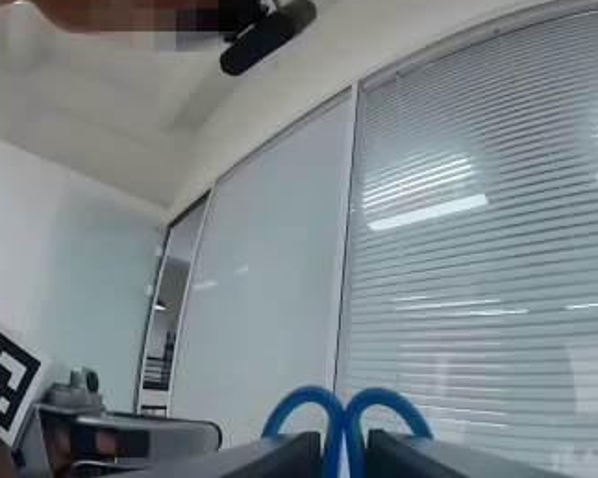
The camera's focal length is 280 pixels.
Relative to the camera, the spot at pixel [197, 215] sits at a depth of 208.0 centimetres.
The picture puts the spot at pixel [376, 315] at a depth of 65.0 centimetres.
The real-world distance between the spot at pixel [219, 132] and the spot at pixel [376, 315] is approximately 197.4 centimetres.
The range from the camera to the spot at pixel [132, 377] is 186.5 centimetres.
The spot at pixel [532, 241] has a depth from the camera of 44.9 centimetres.
